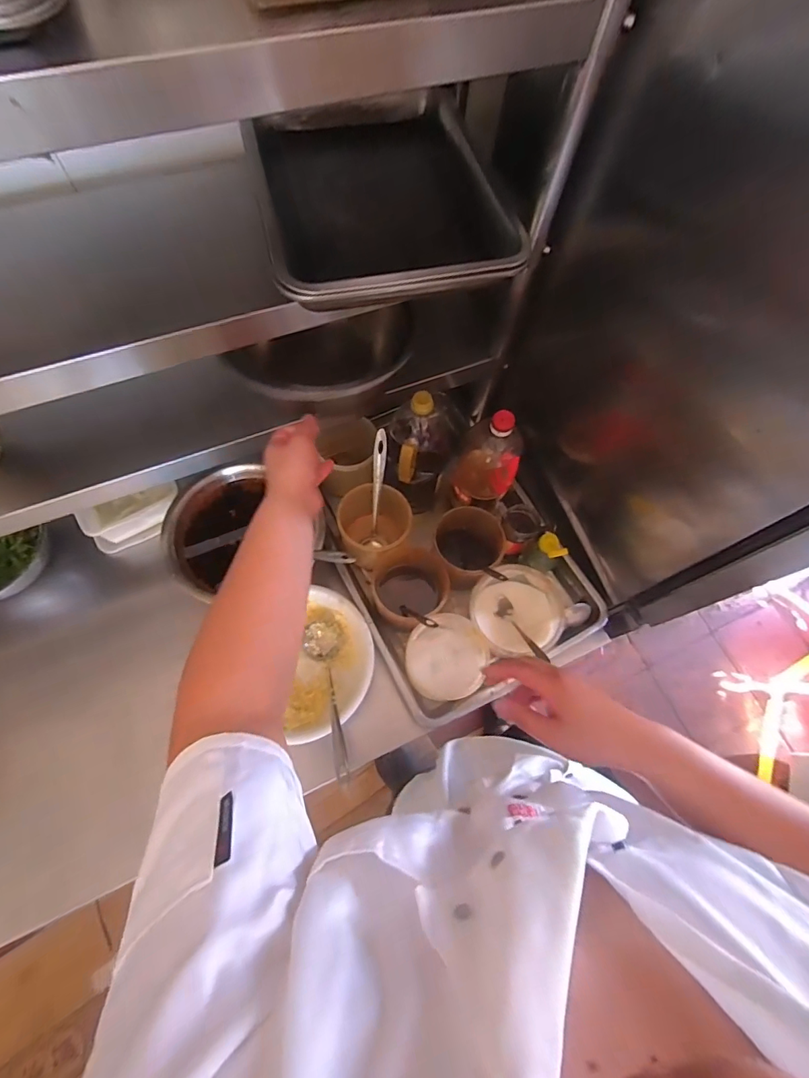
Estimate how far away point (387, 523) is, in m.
0.755
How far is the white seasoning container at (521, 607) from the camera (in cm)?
78.7
